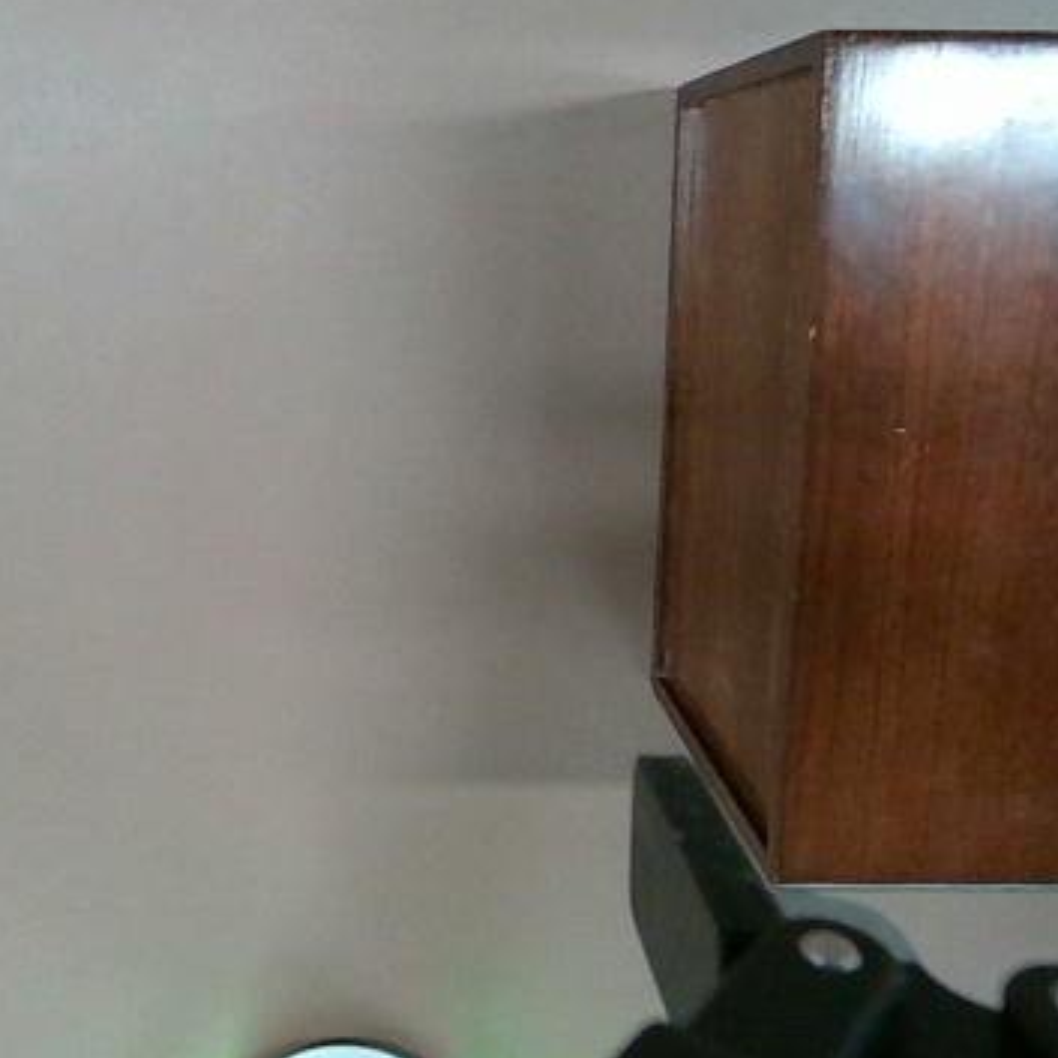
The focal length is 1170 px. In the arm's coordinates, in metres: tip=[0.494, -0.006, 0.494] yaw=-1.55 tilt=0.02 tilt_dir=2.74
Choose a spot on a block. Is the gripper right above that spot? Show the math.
Block: at (984, 633)
Where the gripper would land: (352, 397)
Error right in the picture ≈ 0.253 m
Error up in the picture ≈ -0.076 m
Picture right, in the arm's axes = (cos(yaw), sin(yaw)) = (cos(-1.55), sin(-1.55)) = (0.021, -1.000)
Picture up, in the arm's axes = (-sin(yaw), cos(yaw)) = (1.000, 0.021)
Move = error right × picture right + error up × picture up = 0.253 × (0.021, -1.000) + (-0.076) × (1.000, 0.021) = (-0.071, -0.255) m
Goal = tip + move = (0.494, -0.006) + (-0.071, -0.255) = (0.423, -0.261) m
Distance to move = √((-0.071)² + (-0.255)²) = 0.265 m
Lined up (within 0.02 m)? 0.265 ≥ 0.02, so no
